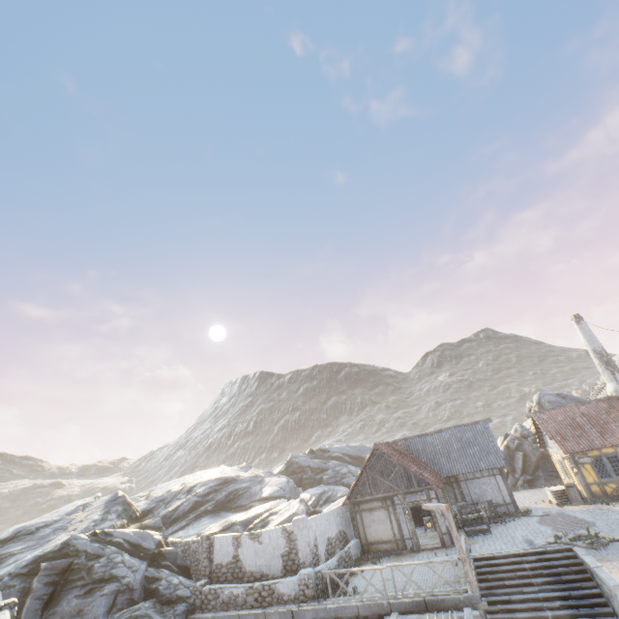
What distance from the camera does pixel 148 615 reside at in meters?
14.6

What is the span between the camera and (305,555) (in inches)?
622

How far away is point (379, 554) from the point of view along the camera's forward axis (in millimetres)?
18031

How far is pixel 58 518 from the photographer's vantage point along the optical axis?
2248 centimetres

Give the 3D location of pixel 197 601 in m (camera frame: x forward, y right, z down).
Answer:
(16.12, -5.82, 15.19)

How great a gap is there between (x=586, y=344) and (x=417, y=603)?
2296 cm

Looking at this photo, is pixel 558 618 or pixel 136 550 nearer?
pixel 558 618

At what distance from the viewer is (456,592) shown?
12.4m

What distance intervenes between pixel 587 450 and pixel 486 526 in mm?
8550

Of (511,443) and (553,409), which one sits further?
(511,443)

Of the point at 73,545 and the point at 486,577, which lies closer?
the point at 486,577

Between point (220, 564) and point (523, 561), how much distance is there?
15441 millimetres

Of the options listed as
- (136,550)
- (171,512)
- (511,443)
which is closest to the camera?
(136,550)

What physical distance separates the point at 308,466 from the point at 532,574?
2649 centimetres

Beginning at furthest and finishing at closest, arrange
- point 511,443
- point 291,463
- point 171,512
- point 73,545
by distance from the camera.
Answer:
point 291,463 → point 511,443 → point 171,512 → point 73,545

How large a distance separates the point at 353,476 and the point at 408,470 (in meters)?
18.0

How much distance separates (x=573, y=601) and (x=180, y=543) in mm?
20459

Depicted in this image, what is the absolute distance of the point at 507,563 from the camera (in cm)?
1462

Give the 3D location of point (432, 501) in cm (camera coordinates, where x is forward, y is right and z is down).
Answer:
(1845, 735, 1145)

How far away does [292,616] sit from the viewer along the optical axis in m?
14.0

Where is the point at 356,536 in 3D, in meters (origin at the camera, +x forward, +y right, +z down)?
(19.36, 2.93, 14.19)

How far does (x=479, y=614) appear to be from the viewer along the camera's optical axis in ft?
36.6

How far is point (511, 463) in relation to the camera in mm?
29453
